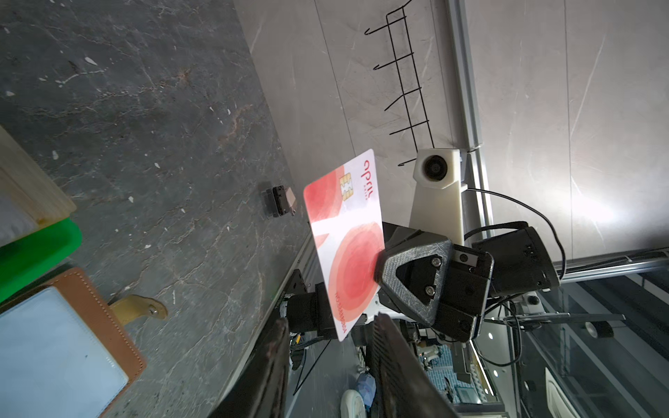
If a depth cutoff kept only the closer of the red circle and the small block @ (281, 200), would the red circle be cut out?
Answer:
no
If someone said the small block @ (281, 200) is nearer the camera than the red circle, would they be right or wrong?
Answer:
wrong
